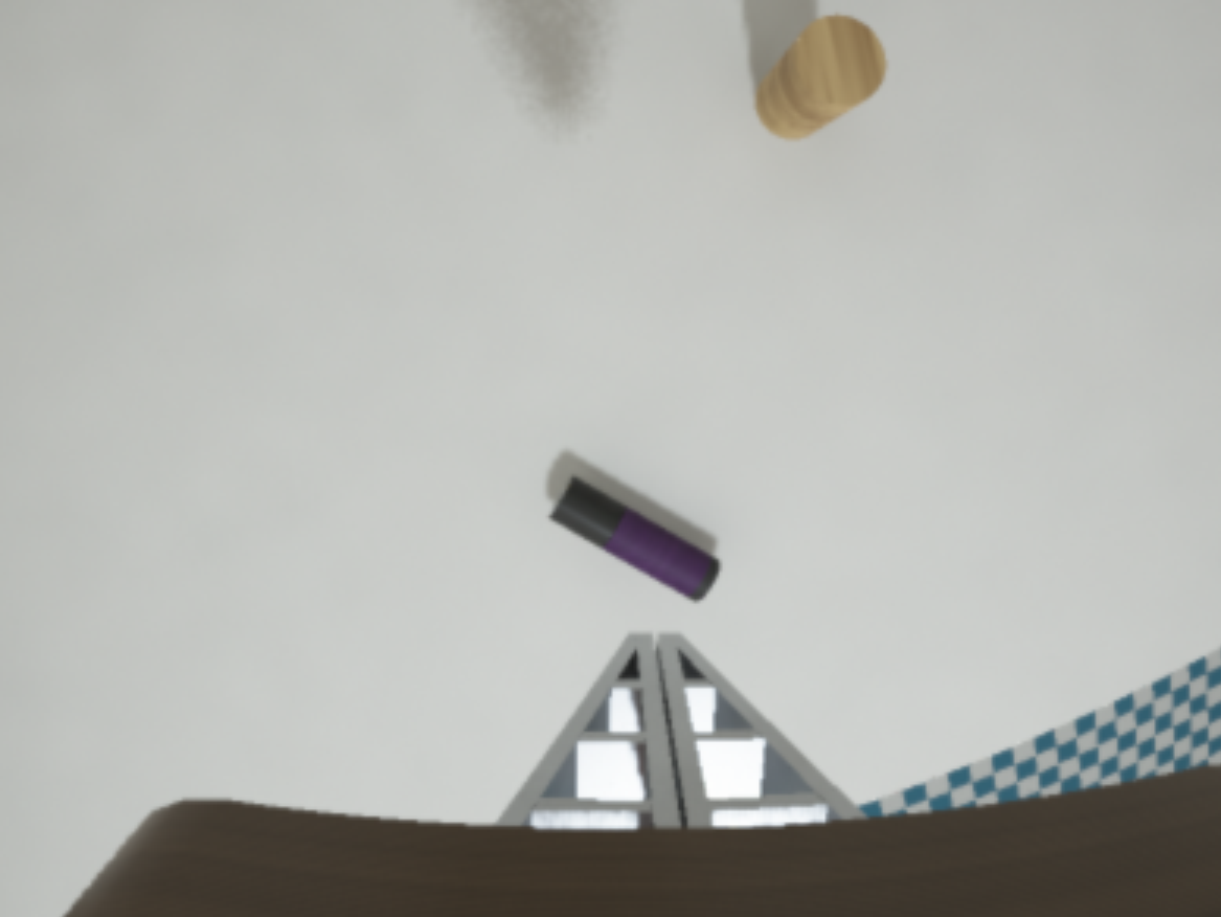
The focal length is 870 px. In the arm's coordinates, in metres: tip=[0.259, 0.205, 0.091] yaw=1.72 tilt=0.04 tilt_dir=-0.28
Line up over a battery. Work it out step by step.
Battery: pixel (635, 538)
Going straight down, the gripper lands at: (637, 455)
Gap right in the image ≈ 0.000 m
Gap up in the image ≈ -0.020 m
Image right, in the arm's axes = (cos(yaw), sin(yaw)) = (cos(1.72), sin(1.72)) = (-0.149, 0.989)
Image up, in the arm's axes = (-sin(yaw), cos(yaw)) = (-0.989, -0.149)
Move = gap right × image right + gap up × image up = 0.000 × (-0.149, 0.989) + (-0.020) × (-0.989, -0.149) = (0.020, 0.003) m
Target = tip + move = (0.259, 0.205) + (0.020, 0.003) = (0.279, 0.208) m
Length of the move = √(0.020² + 0.003²) = 0.02022 m
Lined up before moving (within 0.02 m)? 0.02022 ≥ 0.02, so no
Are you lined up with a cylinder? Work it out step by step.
Cylinder: pixel (820, 76)
Going straight down, the gripper lands at: (637, 455)
Gap right in the image ≈ 0.038 m
Gap up in the image ≈ 0.097 m
Image right, in the arm's axes = (cos(yaw), sin(yaw)) = (cos(1.72), sin(1.72)) = (-0.149, 0.989)
Image up, in the arm's axes = (-sin(yaw), cos(yaw)) = (-0.989, -0.149)
Move = gap right × image right + gap up × image up = 0.038 × (-0.149, 0.989) + 0.097 × (-0.989, -0.149) = (-0.102, 0.023) m
Target = tip + move = (0.259, 0.205) + (-0.102, 0.023) = (0.157, 0.228) m
Length of the move = √((-0.102)² + 0.023²) = 0.105 m
Lined up (within 0.02 m)? 0.105 ≥ 0.02, so no
